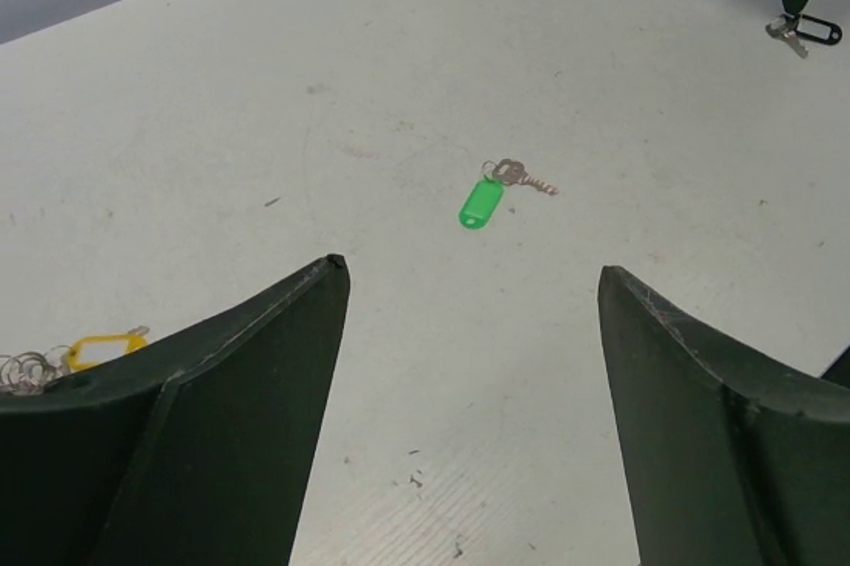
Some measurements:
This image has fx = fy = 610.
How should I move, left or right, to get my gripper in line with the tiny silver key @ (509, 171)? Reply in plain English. In this image, the tiny silver key @ (509, 171) sits on the gripper's right.
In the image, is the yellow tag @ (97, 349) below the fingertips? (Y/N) Y.
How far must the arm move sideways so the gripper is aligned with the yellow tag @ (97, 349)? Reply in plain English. To line the gripper up with the yellow tag @ (97, 349), it needs to move 25.3 centimetres left.
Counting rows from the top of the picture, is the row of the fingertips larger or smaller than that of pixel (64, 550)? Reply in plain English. The row number is smaller for the fingertips.
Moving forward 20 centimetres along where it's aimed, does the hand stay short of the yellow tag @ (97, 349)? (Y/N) N
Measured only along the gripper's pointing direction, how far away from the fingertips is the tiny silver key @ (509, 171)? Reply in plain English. In the gripper's forward direction, the gap from the tips to the tiny silver key @ (509, 171) measures 24.4 centimetres.
